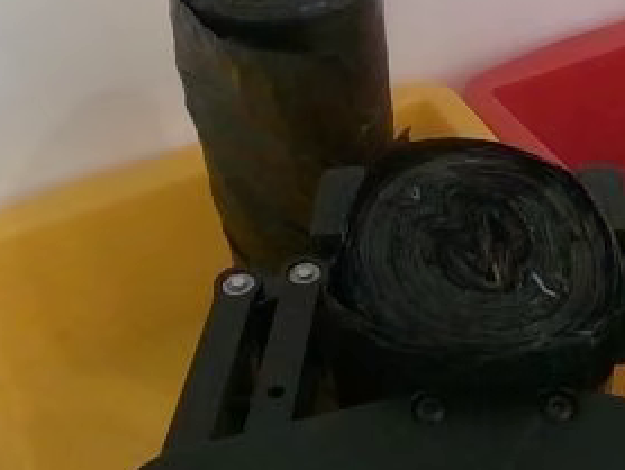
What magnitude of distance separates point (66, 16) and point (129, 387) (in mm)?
123

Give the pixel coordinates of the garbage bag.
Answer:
[484,250]

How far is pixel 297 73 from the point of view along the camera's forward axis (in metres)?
0.185

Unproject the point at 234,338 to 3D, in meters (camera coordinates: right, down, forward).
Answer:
(-0.011, 0.016, 0.142)

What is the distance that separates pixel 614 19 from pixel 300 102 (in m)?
0.208

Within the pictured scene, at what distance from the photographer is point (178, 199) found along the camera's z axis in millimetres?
292

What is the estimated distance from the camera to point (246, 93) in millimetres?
191

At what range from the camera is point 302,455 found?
4.37 inches

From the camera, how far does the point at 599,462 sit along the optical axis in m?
0.104

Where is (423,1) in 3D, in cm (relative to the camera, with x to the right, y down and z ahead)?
(3.9, -8.2, 30.5)

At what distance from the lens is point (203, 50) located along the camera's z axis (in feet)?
0.622

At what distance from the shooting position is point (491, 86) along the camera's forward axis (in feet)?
1.035

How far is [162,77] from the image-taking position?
0.941 feet

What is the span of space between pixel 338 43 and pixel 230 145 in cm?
3.7
